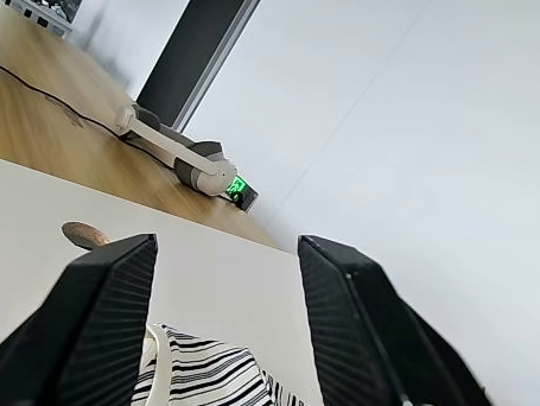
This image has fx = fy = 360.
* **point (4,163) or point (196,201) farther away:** point (196,201)
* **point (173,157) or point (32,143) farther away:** point (173,157)
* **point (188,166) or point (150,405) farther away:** point (188,166)
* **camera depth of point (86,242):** 0.337 meters
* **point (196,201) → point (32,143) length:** 0.313 meters
